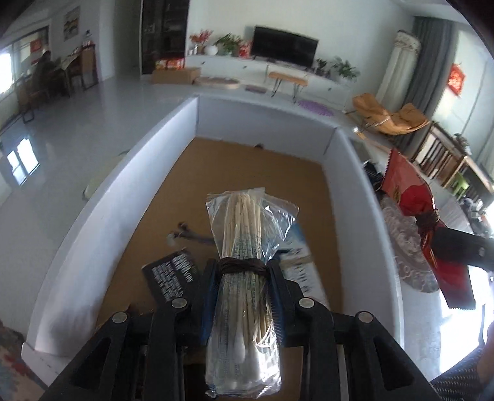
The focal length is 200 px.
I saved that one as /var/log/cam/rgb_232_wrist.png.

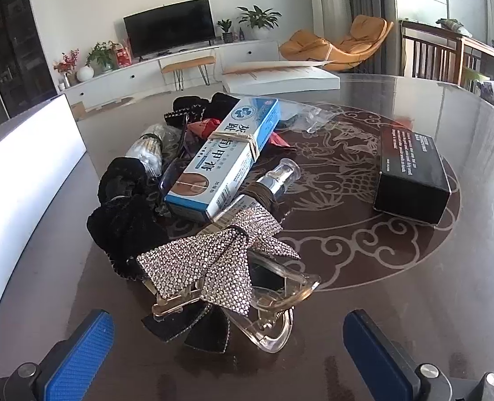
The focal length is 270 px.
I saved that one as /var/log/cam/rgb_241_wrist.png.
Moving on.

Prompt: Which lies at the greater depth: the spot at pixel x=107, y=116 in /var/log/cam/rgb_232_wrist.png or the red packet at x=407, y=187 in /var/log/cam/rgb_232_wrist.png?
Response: spot at pixel x=107, y=116 in /var/log/cam/rgb_232_wrist.png

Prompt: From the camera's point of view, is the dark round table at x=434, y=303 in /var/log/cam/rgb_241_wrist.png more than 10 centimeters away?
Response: yep

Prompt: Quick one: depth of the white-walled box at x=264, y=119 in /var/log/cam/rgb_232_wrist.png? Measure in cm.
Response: 40.2

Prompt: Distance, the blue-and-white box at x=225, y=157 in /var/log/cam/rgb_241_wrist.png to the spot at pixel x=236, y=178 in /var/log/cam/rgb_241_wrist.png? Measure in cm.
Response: 2.0

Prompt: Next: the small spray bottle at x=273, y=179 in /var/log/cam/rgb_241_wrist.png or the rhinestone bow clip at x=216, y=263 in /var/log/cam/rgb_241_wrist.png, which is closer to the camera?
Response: rhinestone bow clip

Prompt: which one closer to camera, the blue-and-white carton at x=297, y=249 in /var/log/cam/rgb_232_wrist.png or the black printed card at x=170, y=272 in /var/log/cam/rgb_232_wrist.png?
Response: black printed card

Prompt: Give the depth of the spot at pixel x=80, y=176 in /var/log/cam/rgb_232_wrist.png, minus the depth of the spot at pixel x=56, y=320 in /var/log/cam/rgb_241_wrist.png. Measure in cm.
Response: 97.1

